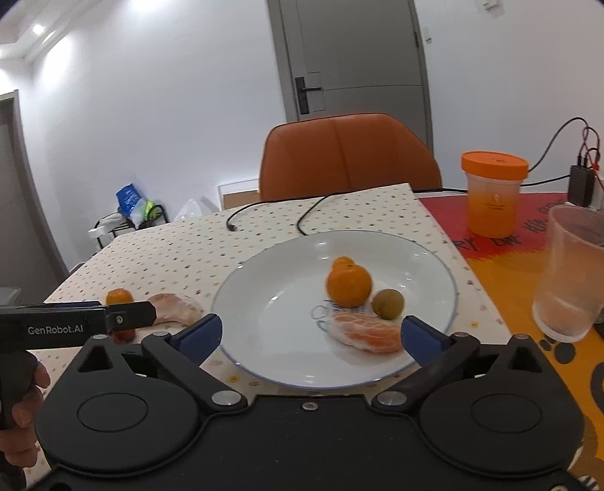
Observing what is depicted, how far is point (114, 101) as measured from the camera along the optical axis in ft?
4.85

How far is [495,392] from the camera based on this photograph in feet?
0.17

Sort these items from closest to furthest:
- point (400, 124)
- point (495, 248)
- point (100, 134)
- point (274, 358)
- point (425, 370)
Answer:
1. point (425, 370)
2. point (274, 358)
3. point (495, 248)
4. point (400, 124)
5. point (100, 134)

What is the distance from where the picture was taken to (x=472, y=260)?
0.30m

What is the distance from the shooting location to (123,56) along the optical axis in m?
1.32

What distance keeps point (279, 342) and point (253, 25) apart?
181.0cm

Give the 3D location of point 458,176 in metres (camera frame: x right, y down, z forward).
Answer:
(0.780, -0.386, 1.308)

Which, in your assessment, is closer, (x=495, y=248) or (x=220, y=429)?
(x=220, y=429)

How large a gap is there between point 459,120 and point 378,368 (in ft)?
4.58

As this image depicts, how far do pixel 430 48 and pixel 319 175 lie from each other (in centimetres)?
128.2

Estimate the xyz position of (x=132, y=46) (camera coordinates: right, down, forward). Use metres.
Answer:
(-1.255, -1.426, 1.291)

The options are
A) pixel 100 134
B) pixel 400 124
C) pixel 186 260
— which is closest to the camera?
pixel 186 260

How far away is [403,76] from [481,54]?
2.284ft

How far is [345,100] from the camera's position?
4.913 feet

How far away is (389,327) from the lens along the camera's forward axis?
198 mm

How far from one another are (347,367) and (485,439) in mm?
166

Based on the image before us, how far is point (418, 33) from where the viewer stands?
4.088 ft

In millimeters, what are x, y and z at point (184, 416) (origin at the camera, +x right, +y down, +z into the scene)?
(-26, 34, 47)

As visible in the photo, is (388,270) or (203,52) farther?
(203,52)

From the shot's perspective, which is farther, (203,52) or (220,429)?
(203,52)

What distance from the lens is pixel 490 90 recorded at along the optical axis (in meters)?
0.80

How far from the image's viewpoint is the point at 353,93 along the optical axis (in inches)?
58.01

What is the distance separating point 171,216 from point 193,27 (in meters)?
1.36
